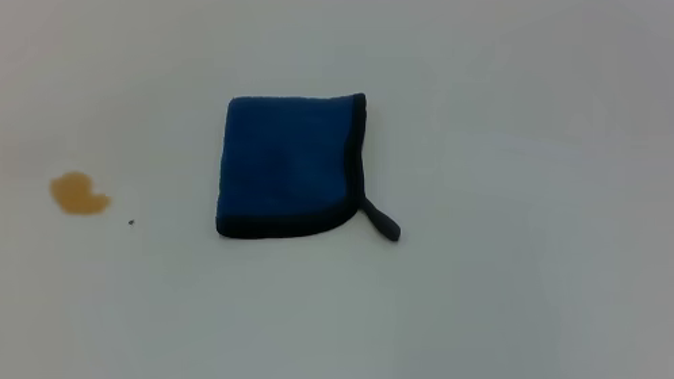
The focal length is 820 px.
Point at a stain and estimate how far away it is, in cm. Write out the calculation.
Location: (73, 195)
Edges: (63, 209), (91, 182)
Size in the image = sqrt((91 - 63)**2 + (209 - 182)**2) = 39 px
Actual size ~ 3.0 cm
Depth = focal length * actual size / size in the image = 820 * 3.0 / 39 = 63.1 cm
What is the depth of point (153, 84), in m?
0.674
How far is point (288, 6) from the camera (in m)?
0.713
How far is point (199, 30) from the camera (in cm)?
70.5
